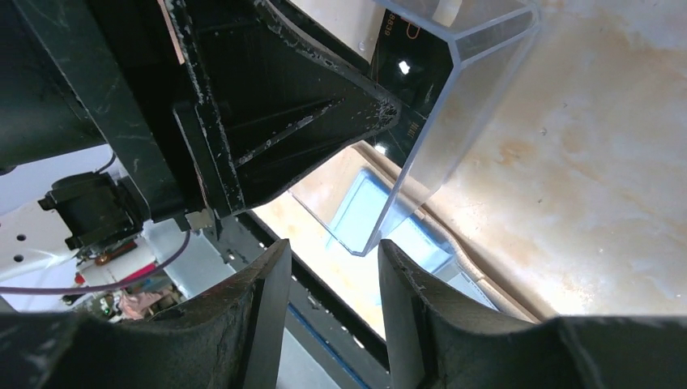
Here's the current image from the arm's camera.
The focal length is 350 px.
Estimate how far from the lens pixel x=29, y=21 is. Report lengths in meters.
0.063 meters
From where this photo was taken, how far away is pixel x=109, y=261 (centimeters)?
88.0 centimeters
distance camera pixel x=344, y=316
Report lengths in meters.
0.334 meters
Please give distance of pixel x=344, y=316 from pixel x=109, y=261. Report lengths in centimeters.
80.9 centimeters
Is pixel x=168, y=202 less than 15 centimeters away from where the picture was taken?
yes
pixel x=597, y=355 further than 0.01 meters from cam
yes
